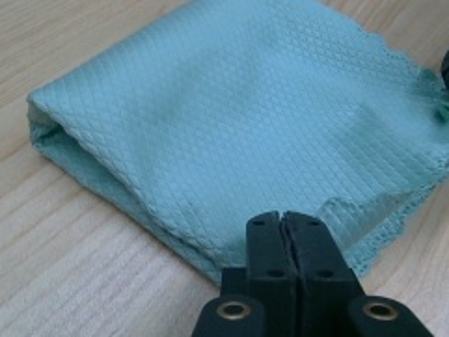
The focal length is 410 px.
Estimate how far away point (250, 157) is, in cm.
12.3
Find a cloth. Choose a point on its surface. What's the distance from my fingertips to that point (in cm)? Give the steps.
Where the fingertips would meet: pixel (276, 250), depth ≈ 11.4 cm
Cloth: pixel (252, 110), depth ≈ 13.4 cm
Ahead = object depth - fingertip depth = 13.4 - 11.4 = 2.0 cm
Right of the fingertips ≈ -0.6 cm
Down from the fingertips ≈ -4.5 cm
Straight-line distance = sqrt(ahead^2 + right^2 + down^2) = sqrt(2.0^2 + (-0.6)^2 + (-4.5)^2) = 5.0 cm
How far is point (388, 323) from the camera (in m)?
0.066
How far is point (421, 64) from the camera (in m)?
0.177
